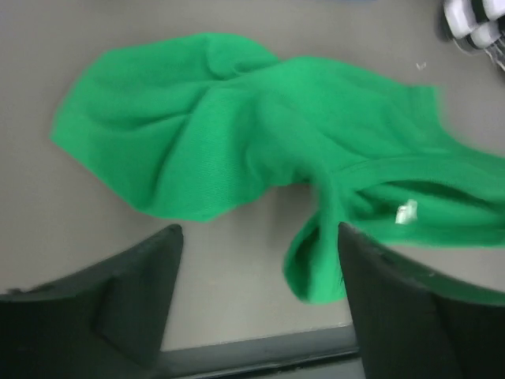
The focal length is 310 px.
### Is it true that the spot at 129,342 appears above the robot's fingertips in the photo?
Nope.

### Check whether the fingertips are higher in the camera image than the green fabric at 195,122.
Nope.

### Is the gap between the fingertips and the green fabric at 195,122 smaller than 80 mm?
Nope.

